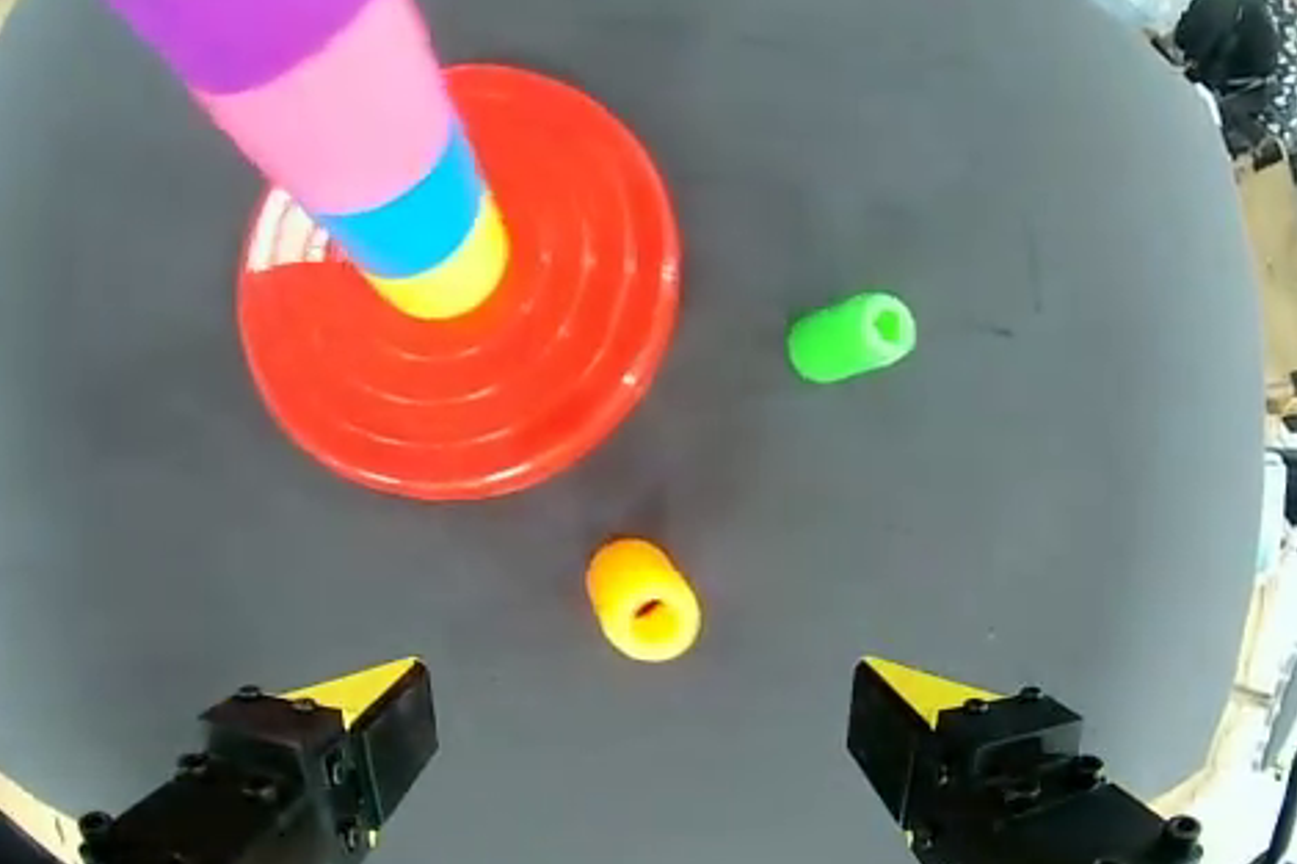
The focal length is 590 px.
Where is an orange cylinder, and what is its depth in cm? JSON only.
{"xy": [644, 600], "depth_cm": 16.9}
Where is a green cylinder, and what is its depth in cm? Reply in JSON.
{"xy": [865, 332], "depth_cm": 17.8}
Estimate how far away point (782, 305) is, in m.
0.228
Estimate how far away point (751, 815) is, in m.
0.237
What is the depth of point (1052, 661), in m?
0.263
